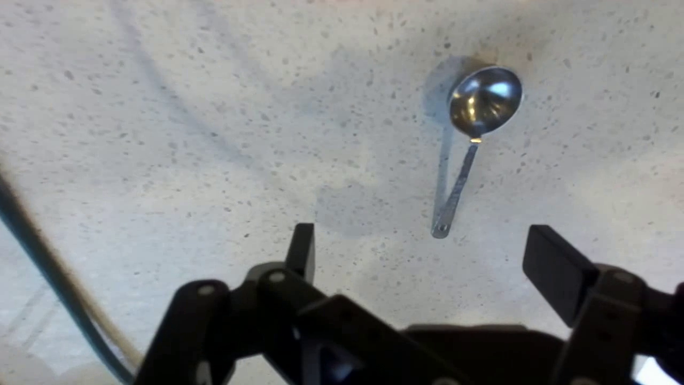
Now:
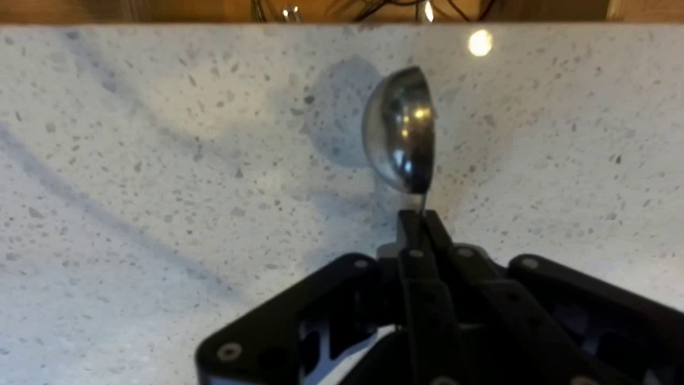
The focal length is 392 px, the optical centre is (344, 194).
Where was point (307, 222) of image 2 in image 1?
[432, 131]
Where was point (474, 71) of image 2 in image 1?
[561, 28]
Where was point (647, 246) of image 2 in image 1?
[670, 162]
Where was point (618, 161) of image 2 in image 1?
[656, 96]
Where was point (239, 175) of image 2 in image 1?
[394, 97]
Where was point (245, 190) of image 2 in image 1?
[396, 107]
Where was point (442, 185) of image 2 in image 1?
[526, 109]
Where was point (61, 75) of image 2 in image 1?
[300, 27]
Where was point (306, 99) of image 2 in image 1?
[446, 45]
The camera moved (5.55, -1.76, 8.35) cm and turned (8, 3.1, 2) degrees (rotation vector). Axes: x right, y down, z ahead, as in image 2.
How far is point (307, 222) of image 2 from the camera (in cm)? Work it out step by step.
Match in image 1: (432, 131)
Lens distortion: small
Without the rotation = (432, 131) rotated by (-8, -3.1, -2) degrees = (408, 184)
Parallax in x = 408 − 307 = 101 px
Pixels from centre = 408 − 344 = 64 px
Depth = (focal length × move right − pixels from centre × move ahead) ÷ parallax = (392 × 5.55 − 64 × 8.35) ÷ 101 = (2175.6 − 534.4) ÷ 101 = 1641.2 ÷ 101 = 16.2 cm
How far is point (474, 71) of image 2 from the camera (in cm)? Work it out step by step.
Match in image 1: (561, 28)
Lens distortion: small
Without the rotation = (561, 28) rotated by (-8, -3.1, -2) degrees = (520, 86)
Parallax in x = 520 − 474 = 46 px
Pixels from centre = 520 − 344 = 176 px
Depth = (focal length × move right − pixels from centre × move ahead) ÷ parallax = (392 × 5.55 − 176 × 8.35) ÷ 46 = (2175.6 − 1469.6) ÷ 46 = 706 ÷ 46 = 15.3 cm
